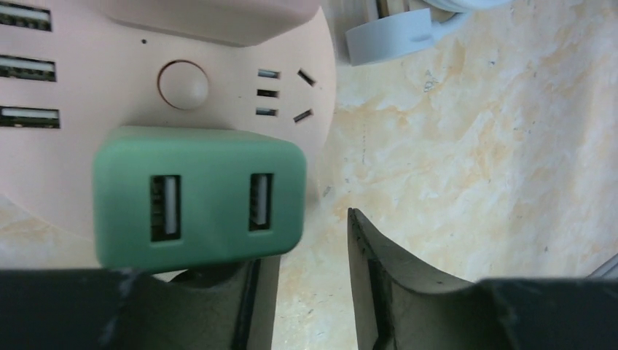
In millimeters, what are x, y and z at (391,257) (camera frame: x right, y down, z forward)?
(22, 23, 88)

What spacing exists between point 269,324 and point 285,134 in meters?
0.064

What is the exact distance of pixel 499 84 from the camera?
0.213 m

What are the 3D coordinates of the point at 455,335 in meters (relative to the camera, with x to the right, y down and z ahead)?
(0.020, 0.022, 0.044)

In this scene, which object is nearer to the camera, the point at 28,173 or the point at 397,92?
the point at 28,173

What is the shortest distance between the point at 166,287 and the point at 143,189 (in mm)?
22

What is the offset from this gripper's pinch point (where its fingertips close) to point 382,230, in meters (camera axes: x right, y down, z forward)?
(0.042, 0.015, 0.043)

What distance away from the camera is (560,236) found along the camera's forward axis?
1.054 ft

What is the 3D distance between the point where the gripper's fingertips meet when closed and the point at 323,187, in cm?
2.0

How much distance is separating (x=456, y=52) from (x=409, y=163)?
7.2 cm

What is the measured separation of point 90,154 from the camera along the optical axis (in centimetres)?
8.6

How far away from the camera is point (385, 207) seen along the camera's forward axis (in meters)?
0.189

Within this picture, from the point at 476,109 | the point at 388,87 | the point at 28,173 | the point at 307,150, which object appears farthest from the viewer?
the point at 476,109

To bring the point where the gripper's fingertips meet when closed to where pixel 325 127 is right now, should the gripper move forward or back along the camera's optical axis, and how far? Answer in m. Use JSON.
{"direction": "back", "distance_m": 0.028}

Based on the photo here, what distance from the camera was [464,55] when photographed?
0.621ft

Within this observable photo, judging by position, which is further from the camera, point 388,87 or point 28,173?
point 388,87

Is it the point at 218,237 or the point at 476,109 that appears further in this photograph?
the point at 476,109

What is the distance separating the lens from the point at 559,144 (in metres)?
0.273

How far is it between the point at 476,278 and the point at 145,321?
283 millimetres

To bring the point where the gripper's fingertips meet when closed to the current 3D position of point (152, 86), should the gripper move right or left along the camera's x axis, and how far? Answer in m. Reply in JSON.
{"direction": "left", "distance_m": 0.046}

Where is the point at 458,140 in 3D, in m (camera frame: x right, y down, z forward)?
(0.094, -0.023, 0.206)

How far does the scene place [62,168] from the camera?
8.4 cm

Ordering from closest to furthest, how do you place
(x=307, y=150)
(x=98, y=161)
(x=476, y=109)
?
1. (x=98, y=161)
2. (x=307, y=150)
3. (x=476, y=109)

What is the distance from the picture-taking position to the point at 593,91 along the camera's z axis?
0.280 m

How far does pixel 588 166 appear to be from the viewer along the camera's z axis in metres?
0.313

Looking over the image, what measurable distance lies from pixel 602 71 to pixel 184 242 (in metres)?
0.373

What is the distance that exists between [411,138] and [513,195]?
0.437 feet
